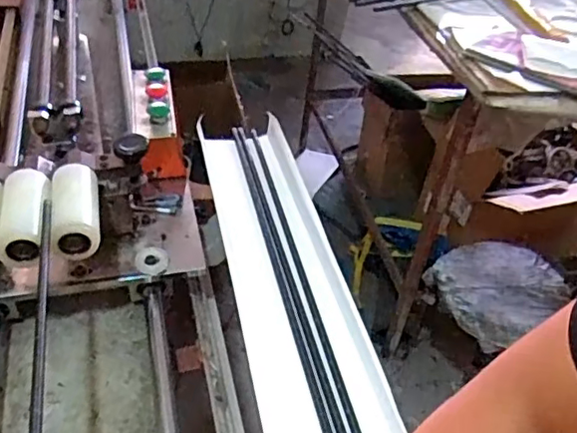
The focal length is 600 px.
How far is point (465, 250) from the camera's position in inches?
56.05

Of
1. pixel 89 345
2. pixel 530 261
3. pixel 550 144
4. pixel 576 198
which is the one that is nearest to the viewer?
pixel 89 345

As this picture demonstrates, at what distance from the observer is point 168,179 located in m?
1.01

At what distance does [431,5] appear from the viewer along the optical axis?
1.20 meters

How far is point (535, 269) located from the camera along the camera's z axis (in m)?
1.38

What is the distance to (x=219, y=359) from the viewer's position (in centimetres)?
89.1

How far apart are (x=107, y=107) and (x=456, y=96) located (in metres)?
1.12

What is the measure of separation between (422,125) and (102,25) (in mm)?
995

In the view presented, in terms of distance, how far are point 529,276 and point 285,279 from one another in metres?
0.76

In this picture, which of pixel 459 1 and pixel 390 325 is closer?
pixel 459 1

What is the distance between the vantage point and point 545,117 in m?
1.03

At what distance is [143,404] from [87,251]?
23.6 cm

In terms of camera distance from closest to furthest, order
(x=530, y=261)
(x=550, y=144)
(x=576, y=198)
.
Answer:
(x=530, y=261)
(x=576, y=198)
(x=550, y=144)

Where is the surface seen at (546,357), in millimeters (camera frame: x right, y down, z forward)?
(139, 76, 331)

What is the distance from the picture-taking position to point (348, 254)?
2055 millimetres

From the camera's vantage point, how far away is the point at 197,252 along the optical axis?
0.89 metres

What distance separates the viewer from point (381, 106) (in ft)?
6.59

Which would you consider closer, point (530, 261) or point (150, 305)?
point (150, 305)

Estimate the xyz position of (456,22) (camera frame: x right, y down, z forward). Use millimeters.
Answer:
(328, -378, 1182)

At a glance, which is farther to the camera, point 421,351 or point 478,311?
point 421,351

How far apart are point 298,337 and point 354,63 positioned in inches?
55.13

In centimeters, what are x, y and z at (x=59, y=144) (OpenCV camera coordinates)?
(-35.6, -11.2, 91.3)

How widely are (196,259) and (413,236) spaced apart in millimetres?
989
